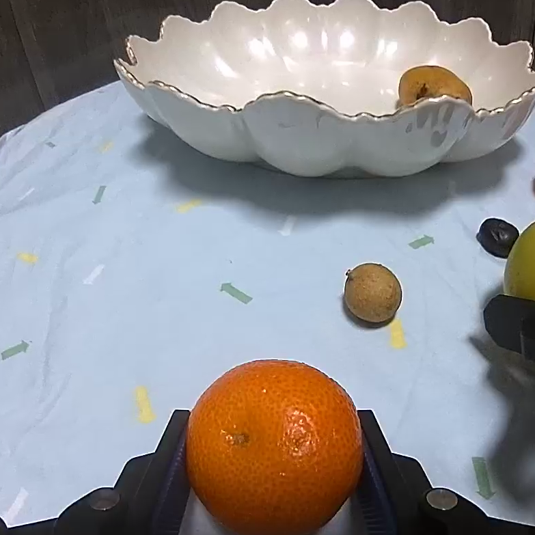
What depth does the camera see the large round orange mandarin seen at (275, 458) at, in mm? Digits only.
87
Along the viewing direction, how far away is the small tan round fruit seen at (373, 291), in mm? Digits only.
149
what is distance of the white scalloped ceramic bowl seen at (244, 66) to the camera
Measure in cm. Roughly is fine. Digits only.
31
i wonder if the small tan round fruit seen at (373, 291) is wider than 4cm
No
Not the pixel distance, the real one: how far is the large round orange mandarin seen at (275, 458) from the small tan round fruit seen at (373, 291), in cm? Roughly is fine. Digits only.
8
